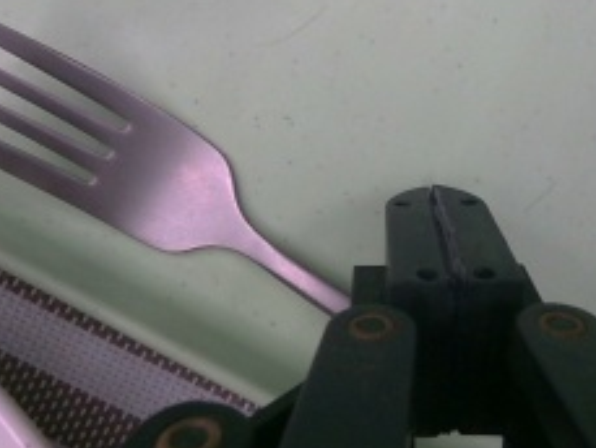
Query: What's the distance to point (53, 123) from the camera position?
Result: About 117mm.
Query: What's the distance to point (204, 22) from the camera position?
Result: About 112mm.
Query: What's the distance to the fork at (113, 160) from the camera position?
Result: About 114mm.
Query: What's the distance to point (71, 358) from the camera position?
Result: About 119mm.
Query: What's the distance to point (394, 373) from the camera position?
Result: About 62mm.
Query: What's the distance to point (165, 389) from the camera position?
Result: About 119mm.
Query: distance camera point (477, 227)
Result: About 82mm.
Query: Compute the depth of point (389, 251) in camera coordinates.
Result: About 81mm.
